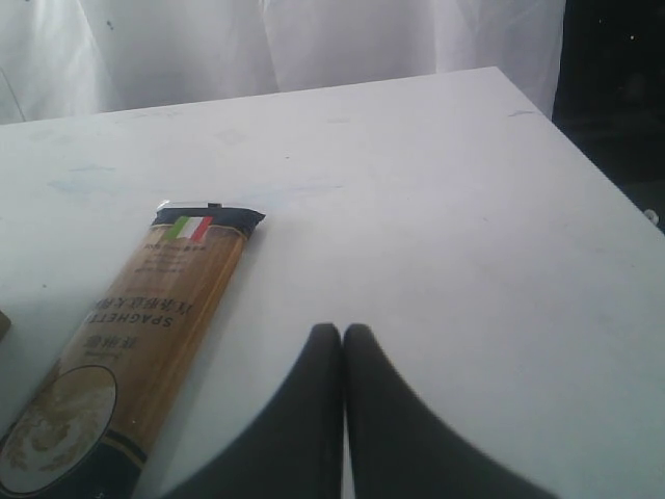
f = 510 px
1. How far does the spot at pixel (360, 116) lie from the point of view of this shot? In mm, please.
Around 622mm
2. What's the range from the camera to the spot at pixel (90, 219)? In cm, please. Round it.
Around 49cm
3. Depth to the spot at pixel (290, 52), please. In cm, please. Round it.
Around 76cm
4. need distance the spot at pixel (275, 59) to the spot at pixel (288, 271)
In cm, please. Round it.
Around 46cm
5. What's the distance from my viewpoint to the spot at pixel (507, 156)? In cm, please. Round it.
Around 52cm
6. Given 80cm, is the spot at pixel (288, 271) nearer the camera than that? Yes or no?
Yes
